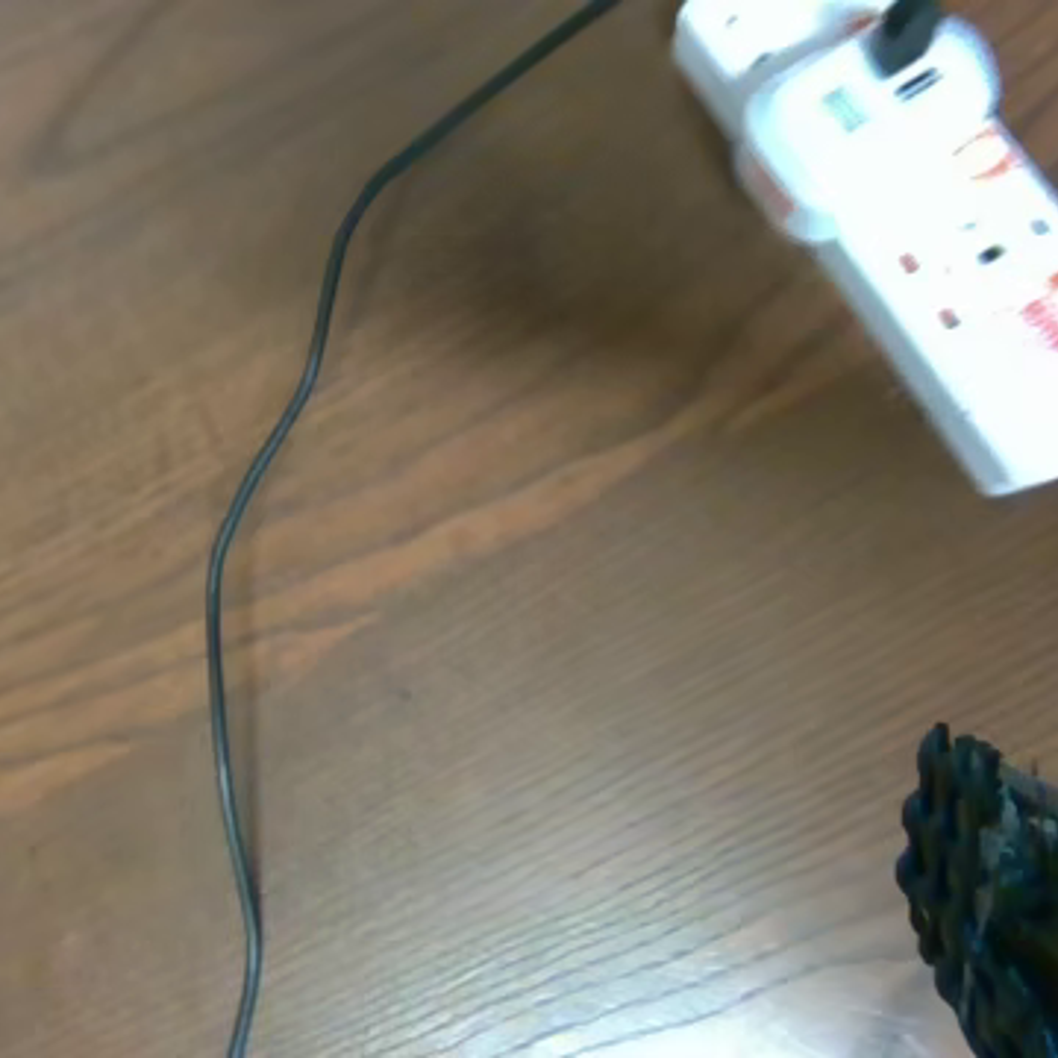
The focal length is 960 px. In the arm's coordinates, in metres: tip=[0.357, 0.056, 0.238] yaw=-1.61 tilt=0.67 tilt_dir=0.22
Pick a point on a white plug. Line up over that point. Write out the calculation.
White plug: pixel (886, 166)
Where the gripper would land: (543, 774)
Offset right in the image ≈ 0.110 m
Offset up in the image ≈ 0.181 m
Image right, in the arm's axes = (cos(yaw), sin(yaw)) = (cos(-1.61), sin(-1.61)) = (-0.039, -0.999)
Image up, in the arm's axes = (-sin(yaw), cos(yaw)) = (0.999, -0.039)
Move = offset right × image right + offset up × image up = 0.110 × (-0.039, -0.999) + 0.181 × (0.999, -0.039) = (0.177, -0.117) m
New position = tip + move = (0.357, 0.056) + (0.177, -0.117) = (0.534, -0.061) m
Distance to move = √(0.177² + (-0.117)²) = 0.212 m
Lined up before moving (within 0.02 m)? 0.212 ≥ 0.02, so no
